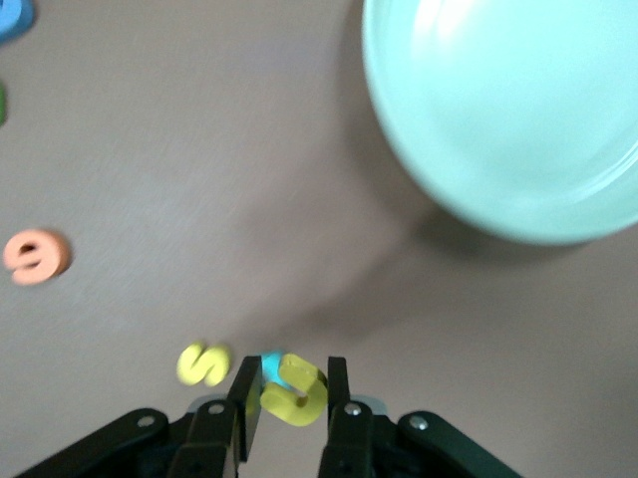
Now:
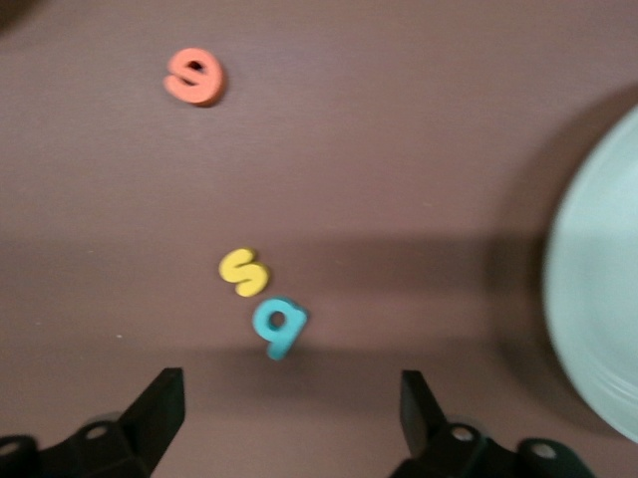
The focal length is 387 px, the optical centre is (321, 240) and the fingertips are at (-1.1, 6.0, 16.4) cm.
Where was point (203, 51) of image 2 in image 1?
[24, 231]
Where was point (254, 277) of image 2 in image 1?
[215, 360]
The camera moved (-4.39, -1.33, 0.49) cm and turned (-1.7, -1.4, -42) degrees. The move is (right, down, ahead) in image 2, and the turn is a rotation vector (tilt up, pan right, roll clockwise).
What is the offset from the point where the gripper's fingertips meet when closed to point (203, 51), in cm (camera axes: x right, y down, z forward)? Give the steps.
Match in image 1: (24, 231)
Lens distortion: small
Without the rotation = (24, 231) rotated by (1.7, 1.4, 42) degrees = (121, 29)
Shift in x = 121 - 203 = -82 px
Pixels from centre = 121 - 321 = -200 px
Depth = (focal length × move right - pixels from centre × move ahead) / shift = (387 × (-4.39) - (-200) × 0.49) / (-82) = (-1698.93 - (-98)) / (-82) = -1600.93 / (-82) = 19.5 cm
Right of the camera ≈ -6.0 cm
Down from the camera ≈ -9.7 cm
From the fingertips = (right, down, depth) - fingertips = (-6.0, -9.7, 19.5) - (-1.1, 6.0, 16.4) = (-4.9, -15.7, 3.1) cm
Would closing now pinch that exact spot? no
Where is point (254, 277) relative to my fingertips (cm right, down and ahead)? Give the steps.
Match in image 1: (215, 360)
Lens distortion: small
Without the rotation = (215, 360) rotated by (1.7, 1.4, 42) degrees = (177, 251)
Shift in x = 177 - 254 = -77 px
Pixels from centre = 177 - 321 = -144 px
Depth = (focal length × move right - pixels from centre × move ahead) / shift = (387 × (-4.39) - (-144) × 0.49) / (-77) = (-1698.93 - (-70.56)) / (-77) = -1628.37 / (-77) = 21.1 cm
Right of the camera = (x - centre x) × depth / focal length = (254 - 321) × 21.1 / 387 = -3.7 cm
Down from the camera = (y - centre y) × depth / focal length = (277 - 240) × 21.1 / 387 = 2.0 cm
From the fingertips = (right, down, depth) - fingertips = (-3.7, 2.0, 21.1) - (-1.1, 6.0, 16.4) = (-2.6, -4.0, 4.7) cm
Would closing now pinch that exact spot? no
